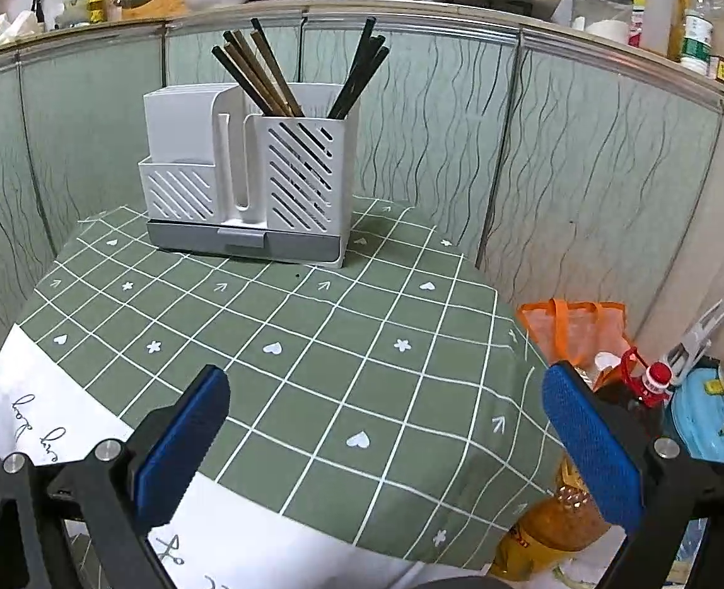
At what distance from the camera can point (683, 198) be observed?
1.839 ft

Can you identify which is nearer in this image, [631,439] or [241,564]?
[631,439]

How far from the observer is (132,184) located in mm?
915

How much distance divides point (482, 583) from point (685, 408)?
59.0 centimetres

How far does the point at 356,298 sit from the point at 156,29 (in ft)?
3.180

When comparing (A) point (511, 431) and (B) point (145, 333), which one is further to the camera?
(B) point (145, 333)

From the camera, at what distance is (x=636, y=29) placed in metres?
0.492

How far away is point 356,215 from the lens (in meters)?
0.525

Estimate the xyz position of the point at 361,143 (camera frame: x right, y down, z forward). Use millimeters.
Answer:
(-4, -320, 784)

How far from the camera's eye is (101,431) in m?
0.232

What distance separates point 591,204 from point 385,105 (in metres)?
0.462

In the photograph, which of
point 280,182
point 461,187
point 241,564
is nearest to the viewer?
point 241,564

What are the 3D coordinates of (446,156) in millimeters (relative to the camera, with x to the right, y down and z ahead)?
(169, -275, 731)

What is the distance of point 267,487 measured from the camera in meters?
0.224

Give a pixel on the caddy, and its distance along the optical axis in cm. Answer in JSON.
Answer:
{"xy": [252, 175], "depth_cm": 36.8}

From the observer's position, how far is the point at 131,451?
0.230 feet

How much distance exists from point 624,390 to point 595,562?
0.285 m

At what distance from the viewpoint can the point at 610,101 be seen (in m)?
0.532
